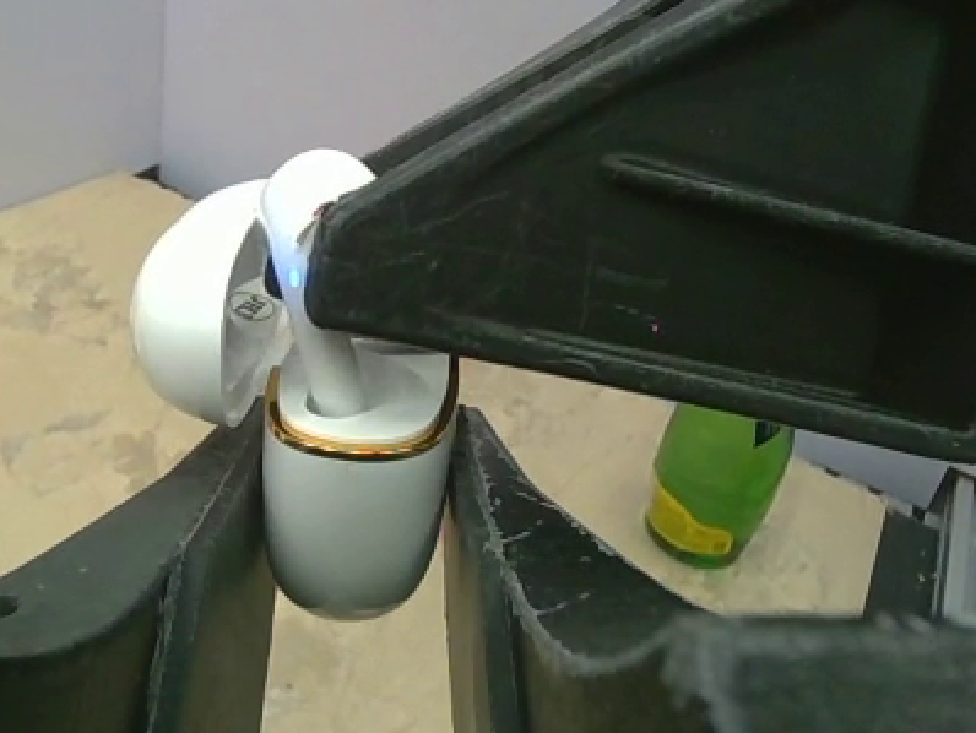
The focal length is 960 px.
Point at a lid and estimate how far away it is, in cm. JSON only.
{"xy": [212, 334], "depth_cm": 10.1}
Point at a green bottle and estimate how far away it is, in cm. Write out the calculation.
Location: (719, 462)
Edge pixels: (656, 468), (768, 505)
Apparent span = √((768 - 656)² + (505 - 468)²) = 118 px
Physical span ≈ 6.2 cm
Depth = focal length × physical span / apparent span = 960 × 6.2 / 118 = 50.4 cm
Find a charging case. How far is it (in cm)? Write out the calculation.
Location: (354, 486)
Edge pixels: (196, 206), (426, 565)
Apparent span = √((426 - 196)² + (565 - 206)²) = 426 px
Physical span ≈ 5.0 cm
Depth = focal length × physical span / apparent span = 960 × 5.0 / 426 = 11.3 cm
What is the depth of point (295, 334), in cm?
10.7
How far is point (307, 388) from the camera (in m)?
0.11
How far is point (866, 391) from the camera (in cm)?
11.6
